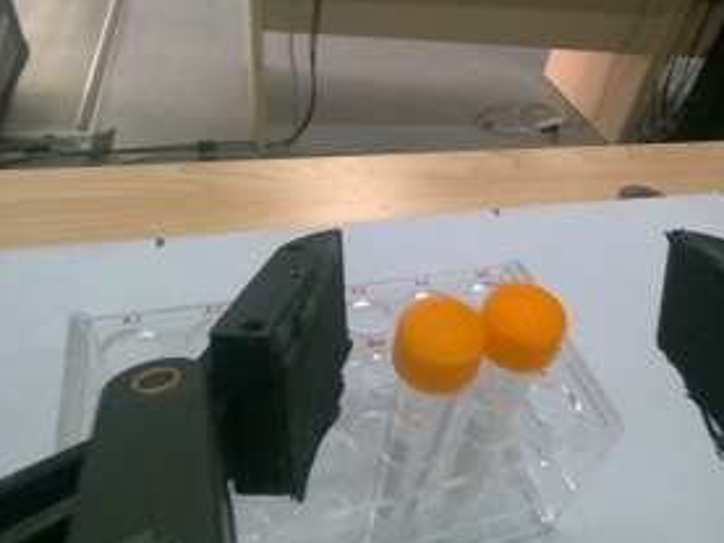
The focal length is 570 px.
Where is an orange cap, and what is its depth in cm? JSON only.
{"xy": [440, 330], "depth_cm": 12.7}
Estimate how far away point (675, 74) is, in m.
1.697
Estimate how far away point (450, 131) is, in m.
1.814
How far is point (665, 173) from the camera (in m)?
0.490
